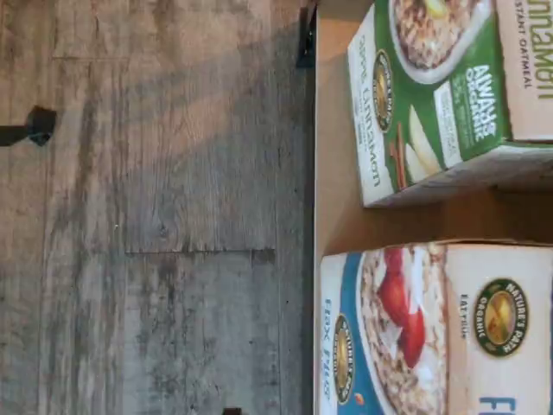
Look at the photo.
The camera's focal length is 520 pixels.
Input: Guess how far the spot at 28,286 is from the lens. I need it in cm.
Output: 45.1 centimetres
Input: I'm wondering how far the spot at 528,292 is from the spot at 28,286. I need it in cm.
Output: 40.3 centimetres
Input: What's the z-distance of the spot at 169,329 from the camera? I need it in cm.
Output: 45.3 centimetres
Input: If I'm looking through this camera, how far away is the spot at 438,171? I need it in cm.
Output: 25.6 centimetres
